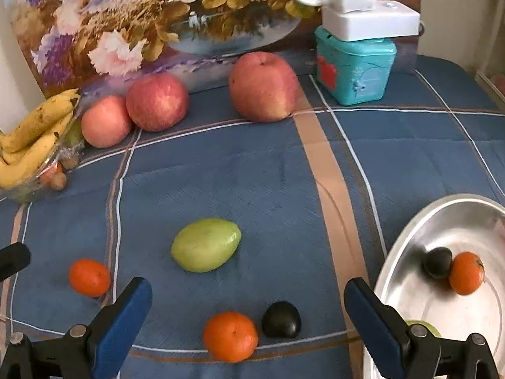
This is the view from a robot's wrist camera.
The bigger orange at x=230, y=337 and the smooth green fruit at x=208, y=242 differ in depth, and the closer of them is the bigger orange.
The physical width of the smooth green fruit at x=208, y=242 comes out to 0.048 m.
